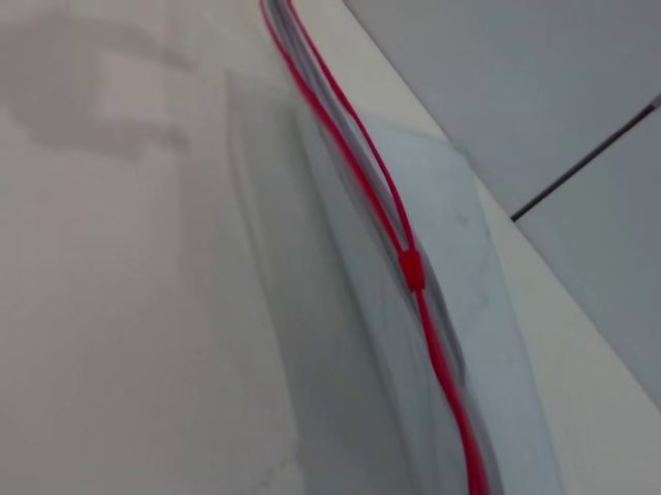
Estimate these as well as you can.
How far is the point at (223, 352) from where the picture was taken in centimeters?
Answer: About 26.9 cm from the camera.
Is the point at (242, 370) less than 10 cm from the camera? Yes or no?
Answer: no
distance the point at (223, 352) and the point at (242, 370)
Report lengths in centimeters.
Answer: approx 1.1 cm
